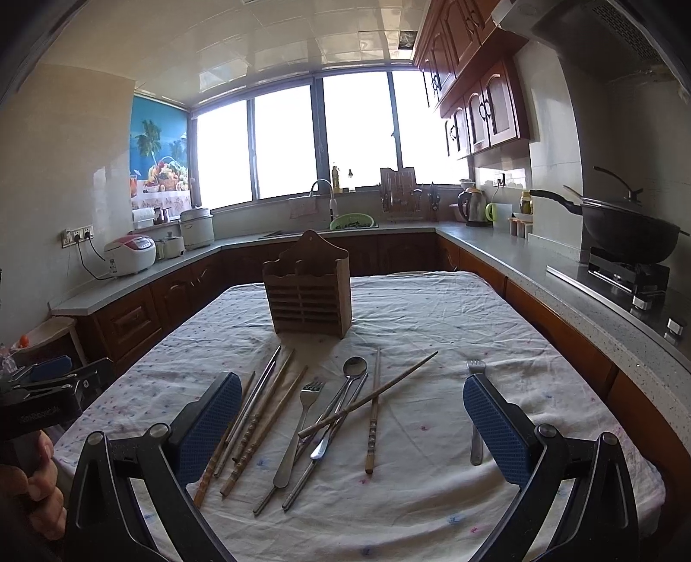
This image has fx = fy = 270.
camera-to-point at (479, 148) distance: 1.24 m.
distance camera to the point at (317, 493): 0.19 m.
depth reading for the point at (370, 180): 2.16 m.
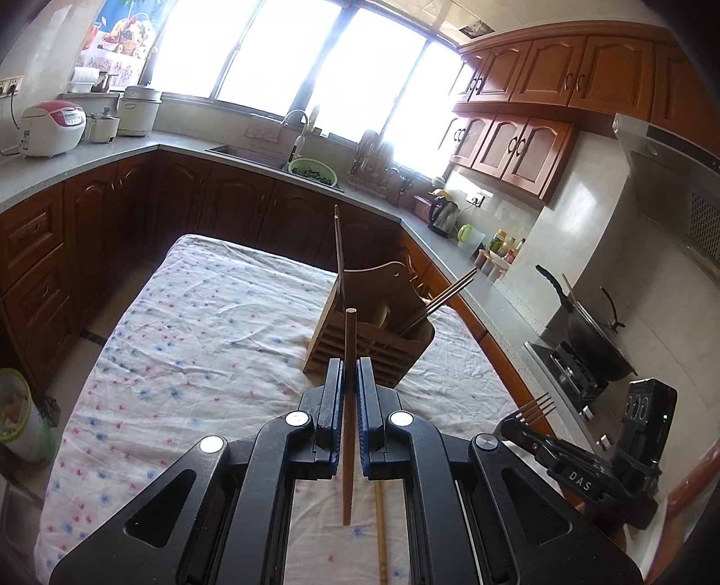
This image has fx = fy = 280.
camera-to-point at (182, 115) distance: 1.44 m.
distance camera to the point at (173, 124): 1.45 m.
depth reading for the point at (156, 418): 0.24 m.
